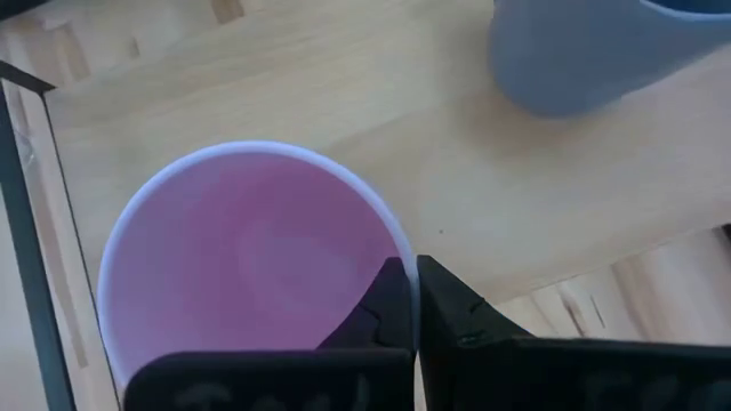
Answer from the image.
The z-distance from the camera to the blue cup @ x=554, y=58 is fifteen centimetres.
